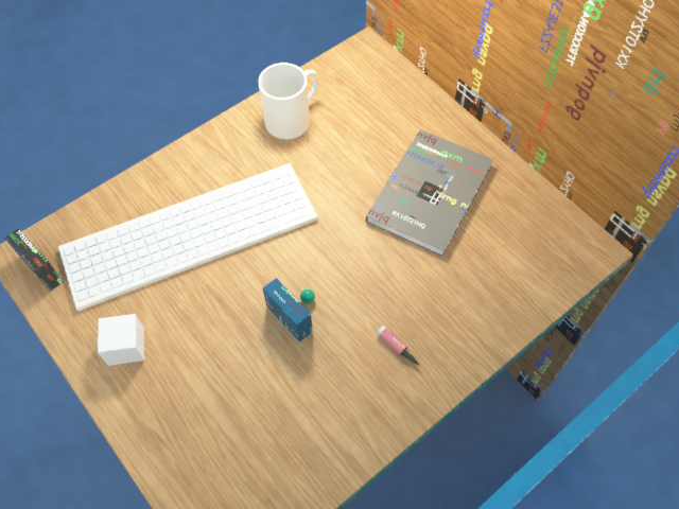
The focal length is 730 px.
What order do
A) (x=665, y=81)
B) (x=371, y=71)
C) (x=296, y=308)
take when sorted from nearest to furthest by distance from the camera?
(x=665, y=81) → (x=296, y=308) → (x=371, y=71)

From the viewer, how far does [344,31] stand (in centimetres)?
264.3

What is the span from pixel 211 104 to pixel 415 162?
1.317 meters

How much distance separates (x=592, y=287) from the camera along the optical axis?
1235 mm

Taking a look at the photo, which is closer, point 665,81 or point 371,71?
point 665,81

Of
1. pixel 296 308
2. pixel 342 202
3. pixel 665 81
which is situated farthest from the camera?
pixel 342 202

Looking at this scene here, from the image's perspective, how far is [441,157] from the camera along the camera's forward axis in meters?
1.349

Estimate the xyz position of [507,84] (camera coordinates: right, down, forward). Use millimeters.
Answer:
(298, -302, 1279)

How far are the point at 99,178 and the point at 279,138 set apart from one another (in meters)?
1.136

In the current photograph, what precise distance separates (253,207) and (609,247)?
2.094ft

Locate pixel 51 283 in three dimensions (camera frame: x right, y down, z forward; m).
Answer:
(-0.483, 0.049, 1.235)

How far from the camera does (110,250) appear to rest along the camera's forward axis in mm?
1265

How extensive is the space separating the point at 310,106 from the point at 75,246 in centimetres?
51.4

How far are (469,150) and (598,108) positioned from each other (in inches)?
11.11

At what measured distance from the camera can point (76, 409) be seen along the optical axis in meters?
1.965

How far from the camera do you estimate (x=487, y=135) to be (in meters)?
1.400

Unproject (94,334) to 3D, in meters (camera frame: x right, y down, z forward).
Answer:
(-0.401, 0.131, 1.207)

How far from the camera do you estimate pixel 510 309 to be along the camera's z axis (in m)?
1.218

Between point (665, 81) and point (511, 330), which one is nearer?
point (665, 81)

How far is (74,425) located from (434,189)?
121.7 centimetres

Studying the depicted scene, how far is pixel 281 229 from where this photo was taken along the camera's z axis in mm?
1286

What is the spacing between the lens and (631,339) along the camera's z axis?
6.685 ft
